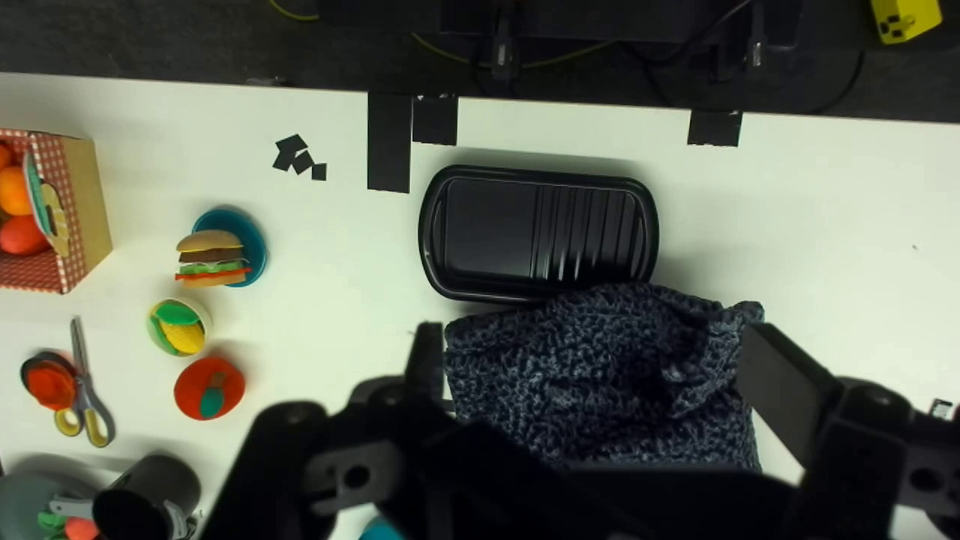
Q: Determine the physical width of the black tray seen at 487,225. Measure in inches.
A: 5.7
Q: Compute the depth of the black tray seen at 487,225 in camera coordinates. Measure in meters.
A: 0.623
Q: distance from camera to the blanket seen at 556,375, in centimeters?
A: 55.8
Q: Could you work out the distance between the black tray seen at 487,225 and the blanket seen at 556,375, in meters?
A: 0.184
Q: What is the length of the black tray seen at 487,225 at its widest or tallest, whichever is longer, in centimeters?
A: 26.3
